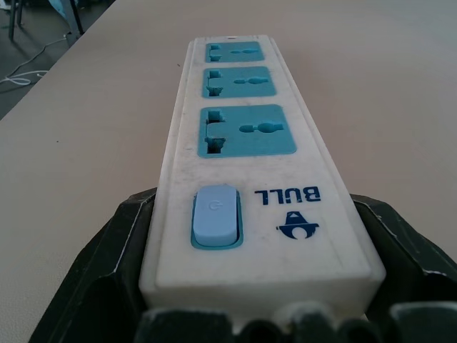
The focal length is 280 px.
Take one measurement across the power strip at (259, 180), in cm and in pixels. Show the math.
Physical size ≈ 5.6 cm
Endpoints: (162, 162), (350, 198)
Size in the image = √((350 - 162)² + (198 - 162)²) = 191 px
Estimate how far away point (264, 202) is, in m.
0.076
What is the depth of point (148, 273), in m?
0.062
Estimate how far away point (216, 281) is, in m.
0.061
